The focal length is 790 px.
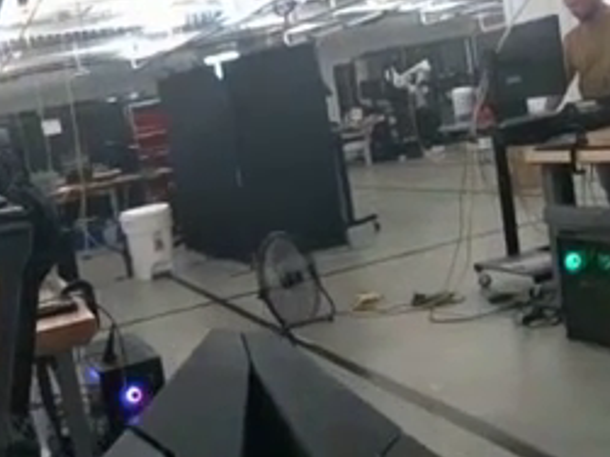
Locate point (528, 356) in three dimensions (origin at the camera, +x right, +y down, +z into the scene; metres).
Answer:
(1.018, 0.598, 3.892)

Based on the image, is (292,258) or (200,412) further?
(292,258)

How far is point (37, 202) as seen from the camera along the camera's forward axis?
0.845 m

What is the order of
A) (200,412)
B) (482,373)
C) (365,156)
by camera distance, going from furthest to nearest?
(365,156) → (482,373) → (200,412)

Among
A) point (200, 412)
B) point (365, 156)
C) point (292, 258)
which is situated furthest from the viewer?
point (365, 156)

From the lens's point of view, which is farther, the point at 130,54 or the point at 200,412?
the point at 130,54

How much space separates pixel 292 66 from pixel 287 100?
24.0 cm

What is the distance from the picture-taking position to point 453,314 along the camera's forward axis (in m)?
4.680

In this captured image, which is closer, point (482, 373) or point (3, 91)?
point (482, 373)

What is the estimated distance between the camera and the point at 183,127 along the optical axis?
5.723 meters

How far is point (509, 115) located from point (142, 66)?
2.595m

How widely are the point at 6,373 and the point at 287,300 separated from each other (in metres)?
4.075

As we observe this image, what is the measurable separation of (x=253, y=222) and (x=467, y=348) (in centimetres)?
191.8

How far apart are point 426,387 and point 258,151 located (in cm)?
237.3

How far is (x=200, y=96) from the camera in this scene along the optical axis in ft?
18.284

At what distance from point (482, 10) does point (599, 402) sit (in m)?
3.476

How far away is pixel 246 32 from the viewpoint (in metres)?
5.748

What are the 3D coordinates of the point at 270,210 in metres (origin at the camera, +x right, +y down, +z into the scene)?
(-0.262, -0.129, 5.496)

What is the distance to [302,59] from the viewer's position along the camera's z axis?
5.550m

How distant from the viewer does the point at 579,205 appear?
426.5 cm

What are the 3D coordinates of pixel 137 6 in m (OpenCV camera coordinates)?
(-1.220, -1.607, 5.536)

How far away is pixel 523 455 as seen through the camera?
2915mm

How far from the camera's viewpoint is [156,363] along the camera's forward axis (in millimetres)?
2854
